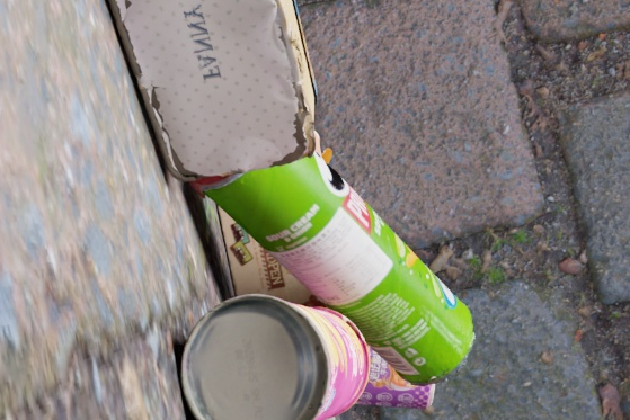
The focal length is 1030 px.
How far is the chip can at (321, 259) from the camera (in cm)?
67.6
